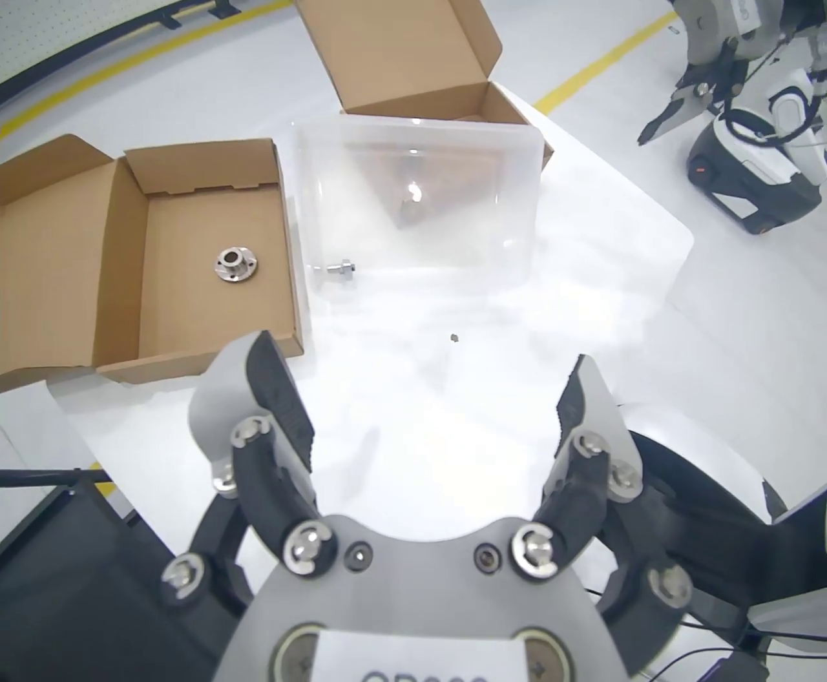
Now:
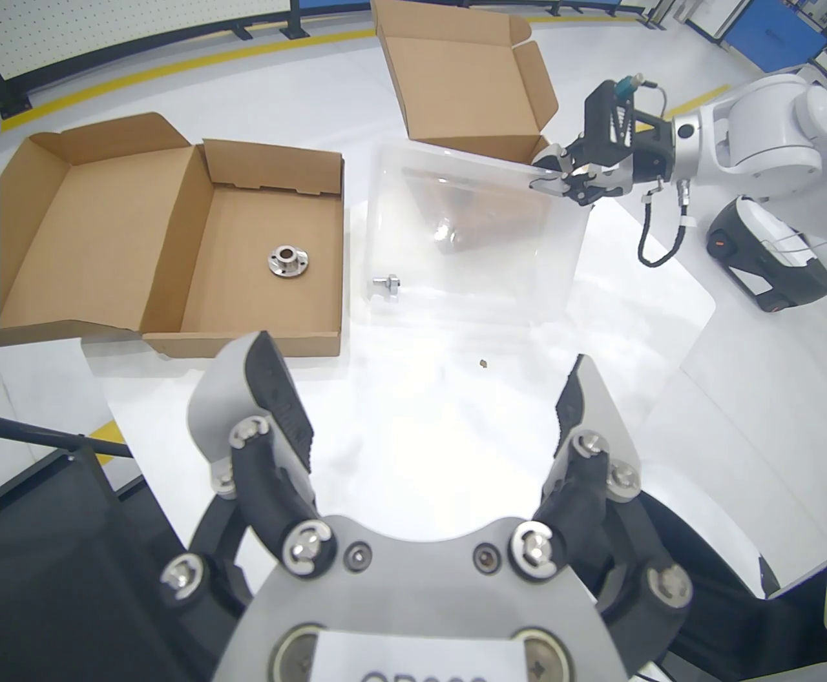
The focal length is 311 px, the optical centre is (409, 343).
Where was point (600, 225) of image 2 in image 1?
[562, 170]
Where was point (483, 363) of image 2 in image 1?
[454, 337]
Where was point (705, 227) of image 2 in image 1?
[684, 154]
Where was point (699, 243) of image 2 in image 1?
[679, 173]
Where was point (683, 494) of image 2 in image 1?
[680, 430]
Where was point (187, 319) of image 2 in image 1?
[143, 343]
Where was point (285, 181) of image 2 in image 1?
[220, 179]
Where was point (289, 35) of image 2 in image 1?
[219, 15]
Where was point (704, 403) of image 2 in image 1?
[698, 335]
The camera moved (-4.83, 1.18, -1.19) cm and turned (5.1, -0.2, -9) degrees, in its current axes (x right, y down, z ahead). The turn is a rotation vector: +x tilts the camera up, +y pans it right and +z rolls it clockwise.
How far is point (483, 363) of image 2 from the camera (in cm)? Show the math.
Same point in image 1: (454, 337)
Lens distortion: small
Corrected for the turn = (454, 337) rotated by (-5.1, 0.2, 9) degrees = (453, 372)
Parallax in x = 453 - 483 = -30 px
Pixels from centre = 453 - 409 = 44 px
Depth = (focal length * move right - pixels from centre * move ahead) / parallax = (311 * (-4.83) - 44 * (-1.19)) / (-30) = (-1502.13 - (-52.36)) / (-30) = -1449.77 / (-30) = 48.3 cm
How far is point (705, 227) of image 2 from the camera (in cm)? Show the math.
Same point in image 1: (684, 154)
Lens distortion: too large to triangulate
Estimated depth ≈ 185.4 cm
